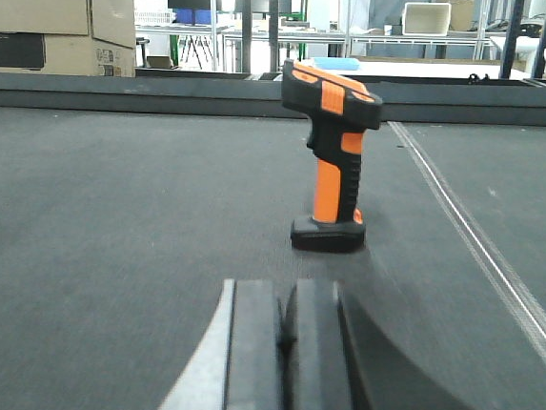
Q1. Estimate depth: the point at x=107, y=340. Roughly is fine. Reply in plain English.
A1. The point at x=107, y=340 sits 35 centimeters from the camera.

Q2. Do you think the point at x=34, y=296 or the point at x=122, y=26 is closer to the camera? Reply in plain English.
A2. Of the two, the point at x=34, y=296 and the point at x=122, y=26, the one nearest the camera is the point at x=34, y=296.

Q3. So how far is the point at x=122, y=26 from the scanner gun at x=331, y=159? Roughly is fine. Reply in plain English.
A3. The segment joining the point at x=122, y=26 and the scanner gun at x=331, y=159 has a length of 95 centimeters.

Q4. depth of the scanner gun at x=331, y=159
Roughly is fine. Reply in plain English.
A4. The distance from the camera to the scanner gun at x=331, y=159 is 45 centimeters.

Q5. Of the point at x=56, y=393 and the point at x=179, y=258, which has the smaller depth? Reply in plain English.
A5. Of the point at x=56, y=393 and the point at x=179, y=258, the lower depth value goes to the point at x=56, y=393.

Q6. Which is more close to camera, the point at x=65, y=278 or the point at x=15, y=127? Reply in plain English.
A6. Of the point at x=65, y=278 and the point at x=15, y=127, the shallower in depth is the point at x=65, y=278.

